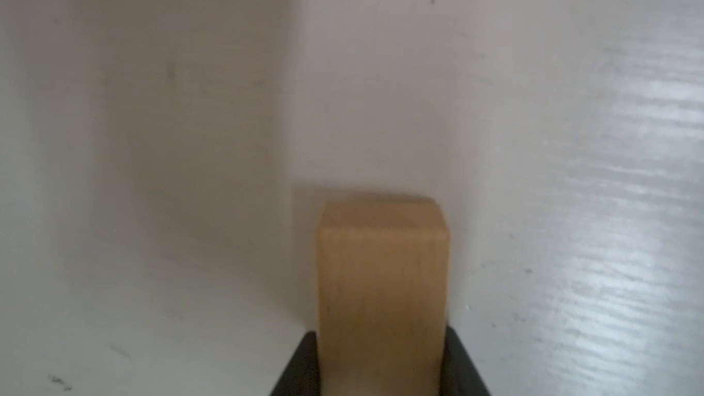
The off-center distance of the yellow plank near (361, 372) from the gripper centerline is 0.2 cm to the left.
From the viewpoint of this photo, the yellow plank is 7.9 cm away.
